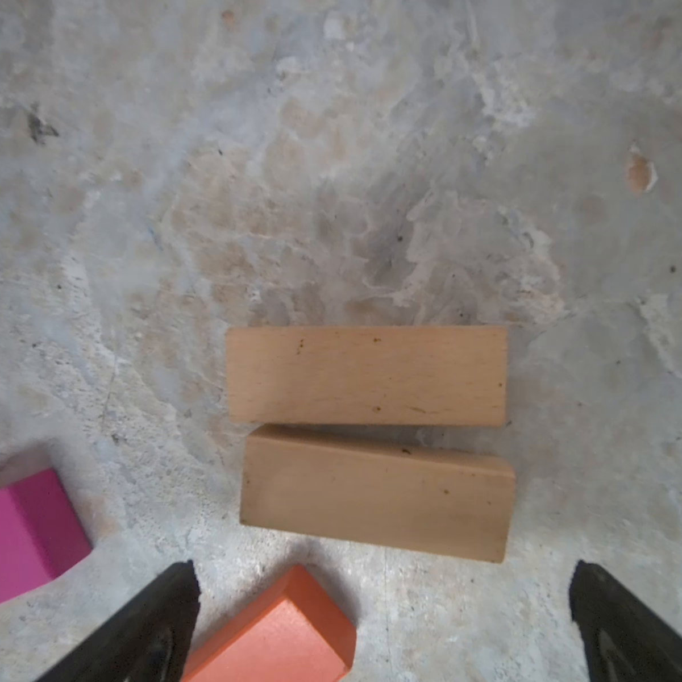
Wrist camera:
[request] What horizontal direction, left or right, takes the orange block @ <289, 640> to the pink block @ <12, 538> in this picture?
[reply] left
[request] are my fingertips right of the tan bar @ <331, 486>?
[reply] yep
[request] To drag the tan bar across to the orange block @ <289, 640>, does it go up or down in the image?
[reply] down
